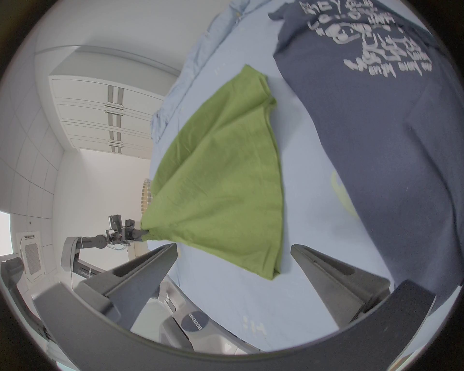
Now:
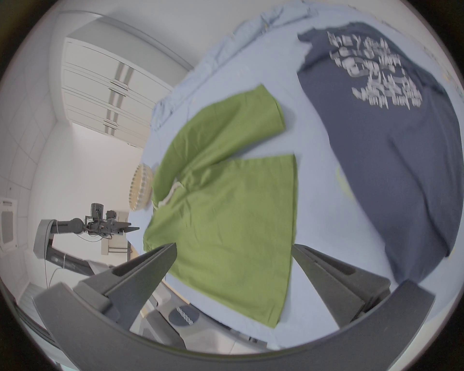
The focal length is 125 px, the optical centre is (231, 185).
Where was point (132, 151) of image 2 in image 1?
[142, 165]
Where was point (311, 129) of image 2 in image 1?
[295, 124]
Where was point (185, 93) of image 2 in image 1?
[175, 102]
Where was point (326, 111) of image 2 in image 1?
[310, 96]
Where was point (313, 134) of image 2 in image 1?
[298, 130]
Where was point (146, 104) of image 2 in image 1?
[144, 118]
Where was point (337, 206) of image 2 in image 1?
[332, 227]
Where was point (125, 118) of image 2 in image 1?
[128, 135]
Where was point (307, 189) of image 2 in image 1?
[293, 206]
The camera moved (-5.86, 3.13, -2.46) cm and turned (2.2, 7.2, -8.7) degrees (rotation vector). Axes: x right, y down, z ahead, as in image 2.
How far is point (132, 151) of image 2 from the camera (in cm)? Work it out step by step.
In image 1: (142, 165)
Lens distortion: too large to triangulate
Estimated depth ≈ 201.3 cm
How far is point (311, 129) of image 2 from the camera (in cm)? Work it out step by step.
In image 1: (295, 124)
Lens distortion: too large to triangulate
Estimated depth ≈ 17.0 cm
